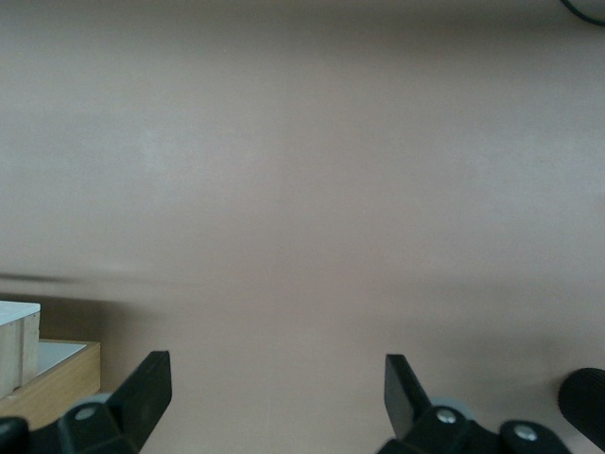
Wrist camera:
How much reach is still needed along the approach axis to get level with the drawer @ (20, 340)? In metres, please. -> The drawer @ (20, 340): 0.248 metres.
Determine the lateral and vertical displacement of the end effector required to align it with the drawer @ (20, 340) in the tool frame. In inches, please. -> The alignment correction needed for the drawer @ (20, 340) in gripper coordinates is 12.4 inches to the left and 3.9 inches down.
